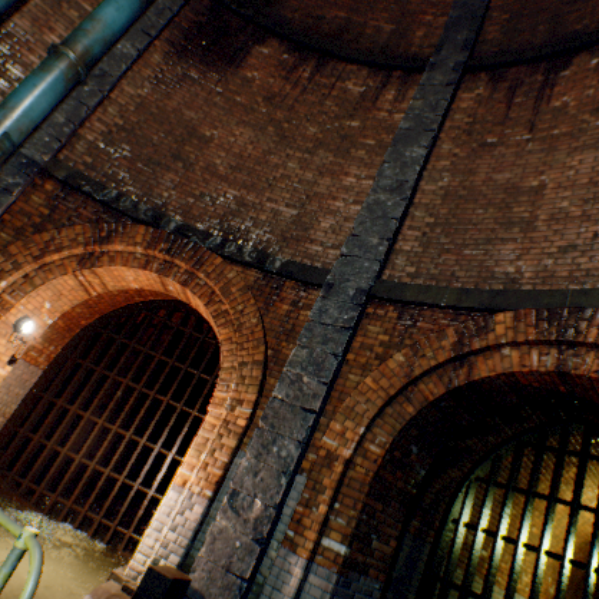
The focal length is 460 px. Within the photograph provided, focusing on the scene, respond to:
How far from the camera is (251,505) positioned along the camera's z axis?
5.18 metres

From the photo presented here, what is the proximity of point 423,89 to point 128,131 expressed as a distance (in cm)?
519

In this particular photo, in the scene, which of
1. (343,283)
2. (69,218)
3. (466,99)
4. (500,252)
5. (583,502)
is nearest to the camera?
(500,252)

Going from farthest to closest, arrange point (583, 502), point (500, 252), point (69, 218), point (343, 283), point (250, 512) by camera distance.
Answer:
point (583, 502)
point (69, 218)
point (343, 283)
point (500, 252)
point (250, 512)

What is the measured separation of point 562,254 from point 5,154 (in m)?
7.63

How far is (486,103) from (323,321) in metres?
4.79

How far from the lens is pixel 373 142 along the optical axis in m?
8.06

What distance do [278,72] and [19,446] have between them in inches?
341

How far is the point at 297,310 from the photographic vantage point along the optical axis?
262 inches

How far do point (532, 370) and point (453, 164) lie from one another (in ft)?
12.4

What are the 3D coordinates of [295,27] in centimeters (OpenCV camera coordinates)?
(-6, -559, 958)

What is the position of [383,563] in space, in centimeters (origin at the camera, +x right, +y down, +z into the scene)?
(96, 302, 513)

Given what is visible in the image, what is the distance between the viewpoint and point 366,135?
322 inches

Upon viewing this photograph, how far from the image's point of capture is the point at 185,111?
27.6 ft

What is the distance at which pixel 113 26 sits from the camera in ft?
25.7

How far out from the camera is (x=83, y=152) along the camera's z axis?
7671mm

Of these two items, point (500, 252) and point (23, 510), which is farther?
point (23, 510)

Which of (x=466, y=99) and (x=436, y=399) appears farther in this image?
(x=466, y=99)

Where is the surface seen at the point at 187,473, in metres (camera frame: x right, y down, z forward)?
(-1.42, 2.21, 5.83)

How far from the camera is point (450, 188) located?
22.7ft

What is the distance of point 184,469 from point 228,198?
14.2 feet

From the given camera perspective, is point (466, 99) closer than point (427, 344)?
No

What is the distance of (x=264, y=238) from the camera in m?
7.41
